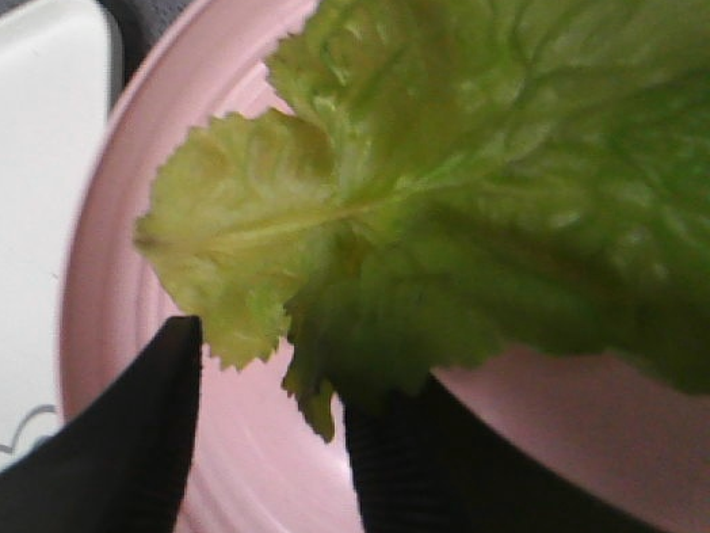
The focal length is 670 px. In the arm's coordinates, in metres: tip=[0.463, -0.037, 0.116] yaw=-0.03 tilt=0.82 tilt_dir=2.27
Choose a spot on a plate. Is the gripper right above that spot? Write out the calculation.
Plate: at (621, 436)
Going straight down, the gripper lands at: (276, 366)
Offset right in the image ~ 0.047 m
Offset up in the image ~ -0.013 m
Image right, in the arm's axes = (cos(yaw), sin(yaw)) = (cos(-0.03), sin(-0.03)) = (1.000, -0.030)
Image up, in the arm's axes = (-sin(yaw), cos(yaw)) = (0.030, 1.000)
Move = offset right * image right + offset up * image up = 0.047 * (1.000, -0.030) + (-0.013) * (0.030, 1.000) = (0.047, -0.014) m
Goal = tip + move = (0.463, -0.037) + (0.047, -0.014) = (0.510, -0.051) m
Distance to move = sqrt(0.047**2 + (-0.014)**2) = 0.049 m
Lined up (within 0.02 m)? 0.049 >= 0.02, so no
